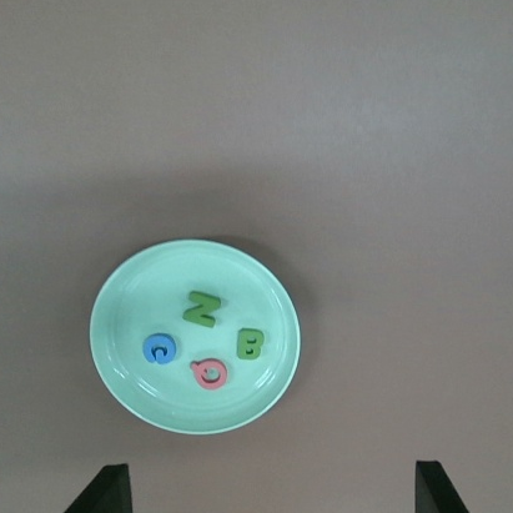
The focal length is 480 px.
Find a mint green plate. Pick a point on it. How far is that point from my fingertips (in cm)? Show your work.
Where the fingertips would meet: at (273, 471), depth ≈ 16.4 cm
Mint green plate: at (195, 325), depth ≈ 48.2 cm
Forward = object depth − fingertip depth = 48.2 − 16.4 = 31.8 cm
Right of the fingertips ≈ -9.9 cm
Down from the fingertips ≈ -3.0 cm
Distance = √(forward² + right² + down²) = √(31.8² + (-9.9)² + (-3.0)²) = 33.4 cm
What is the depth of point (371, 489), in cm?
54.9
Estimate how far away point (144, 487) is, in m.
0.537
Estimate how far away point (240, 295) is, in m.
0.475
